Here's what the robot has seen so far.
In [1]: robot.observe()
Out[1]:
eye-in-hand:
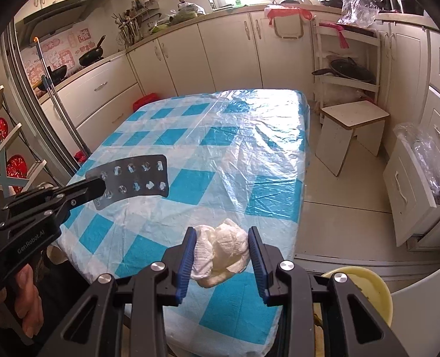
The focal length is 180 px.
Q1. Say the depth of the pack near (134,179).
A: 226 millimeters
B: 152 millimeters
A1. B

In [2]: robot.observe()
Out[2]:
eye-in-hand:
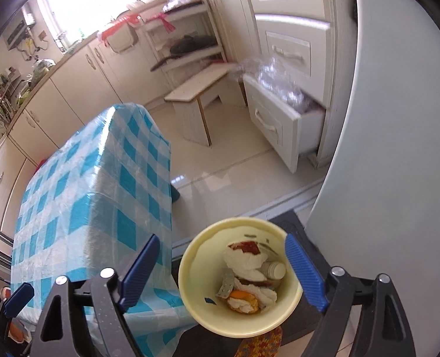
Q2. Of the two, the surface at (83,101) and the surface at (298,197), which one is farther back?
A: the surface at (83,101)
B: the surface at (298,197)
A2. A

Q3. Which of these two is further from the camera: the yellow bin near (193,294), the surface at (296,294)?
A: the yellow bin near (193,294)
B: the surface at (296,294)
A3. A

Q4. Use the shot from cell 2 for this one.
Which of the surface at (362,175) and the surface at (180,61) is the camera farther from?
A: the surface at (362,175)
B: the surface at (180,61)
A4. B

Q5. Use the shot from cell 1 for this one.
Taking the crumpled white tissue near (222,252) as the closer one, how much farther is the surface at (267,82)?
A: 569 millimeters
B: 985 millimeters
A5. B

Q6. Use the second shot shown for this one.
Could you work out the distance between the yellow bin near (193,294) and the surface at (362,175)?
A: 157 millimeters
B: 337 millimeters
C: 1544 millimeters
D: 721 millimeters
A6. B

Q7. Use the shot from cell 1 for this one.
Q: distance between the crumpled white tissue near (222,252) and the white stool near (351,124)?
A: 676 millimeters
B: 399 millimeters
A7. A

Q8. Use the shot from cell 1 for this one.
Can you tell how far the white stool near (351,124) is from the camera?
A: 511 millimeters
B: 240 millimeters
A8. A

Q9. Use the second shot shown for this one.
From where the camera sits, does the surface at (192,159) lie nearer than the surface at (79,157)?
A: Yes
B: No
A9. B

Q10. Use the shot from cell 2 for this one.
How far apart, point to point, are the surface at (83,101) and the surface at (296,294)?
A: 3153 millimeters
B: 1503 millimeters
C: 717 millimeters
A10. B

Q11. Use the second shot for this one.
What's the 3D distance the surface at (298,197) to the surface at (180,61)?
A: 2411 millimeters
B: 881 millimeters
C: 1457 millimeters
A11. B

